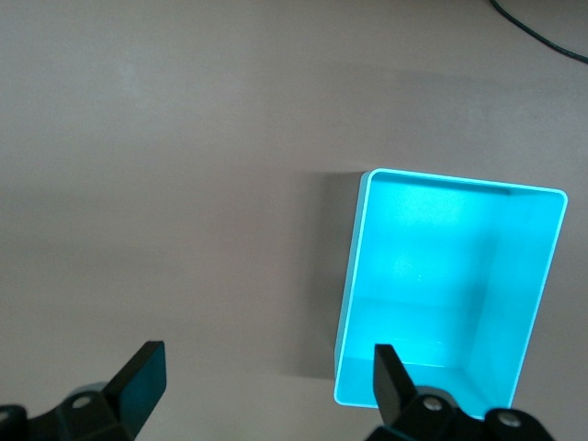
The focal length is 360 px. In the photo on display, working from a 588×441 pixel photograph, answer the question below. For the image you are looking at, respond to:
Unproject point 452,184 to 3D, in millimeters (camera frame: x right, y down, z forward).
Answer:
(216, -52, 491)

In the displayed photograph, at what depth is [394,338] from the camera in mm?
540

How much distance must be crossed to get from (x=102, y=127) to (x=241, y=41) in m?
0.22

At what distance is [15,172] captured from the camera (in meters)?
0.49

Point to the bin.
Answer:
[458, 181]

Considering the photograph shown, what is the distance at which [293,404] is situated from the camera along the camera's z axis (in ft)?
1.84

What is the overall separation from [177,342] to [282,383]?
0.17m

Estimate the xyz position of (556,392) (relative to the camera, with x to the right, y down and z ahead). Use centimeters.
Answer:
(40.8, 26.8, 55.3)

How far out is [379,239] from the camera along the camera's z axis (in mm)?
510

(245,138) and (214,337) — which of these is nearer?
(245,138)

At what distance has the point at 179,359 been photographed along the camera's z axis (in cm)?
54.9

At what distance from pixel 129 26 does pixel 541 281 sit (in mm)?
608

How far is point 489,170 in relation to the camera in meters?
0.49

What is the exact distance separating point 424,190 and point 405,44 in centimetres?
19.4

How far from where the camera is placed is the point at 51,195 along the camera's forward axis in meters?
0.50

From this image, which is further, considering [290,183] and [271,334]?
[271,334]

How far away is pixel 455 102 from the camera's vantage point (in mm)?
471
